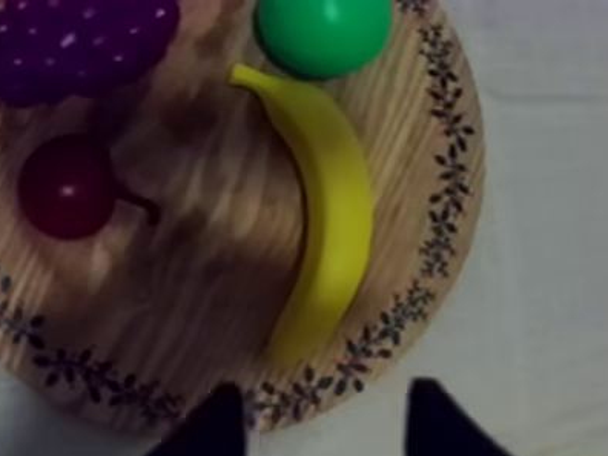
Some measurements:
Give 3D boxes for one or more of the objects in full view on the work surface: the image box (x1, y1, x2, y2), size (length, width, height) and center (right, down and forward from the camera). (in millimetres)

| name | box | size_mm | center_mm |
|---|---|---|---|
| yellow plastic object | [230, 64, 373, 367] | [142, 55, 36] | [0, -11, 290] |

